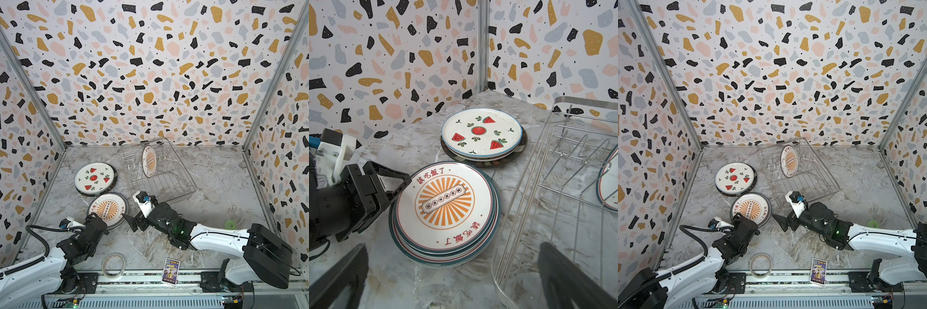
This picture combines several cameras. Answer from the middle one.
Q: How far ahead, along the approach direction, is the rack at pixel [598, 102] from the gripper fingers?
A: Around 30.0 cm to go.
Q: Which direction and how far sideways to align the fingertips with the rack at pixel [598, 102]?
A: From here, 30.5 cm to the right.
